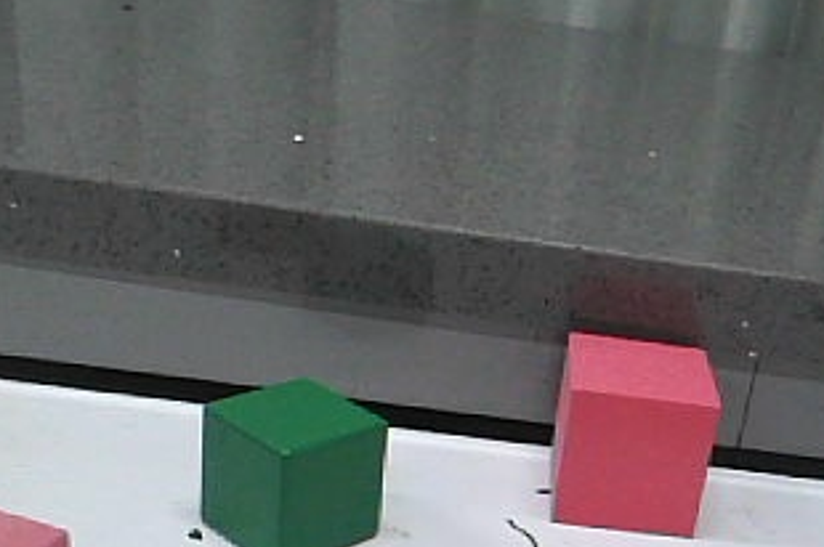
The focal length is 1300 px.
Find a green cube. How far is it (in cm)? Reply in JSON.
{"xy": [293, 458], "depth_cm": 44.5}
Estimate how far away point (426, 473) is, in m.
0.544
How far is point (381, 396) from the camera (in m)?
0.584
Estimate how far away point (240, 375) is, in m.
0.579
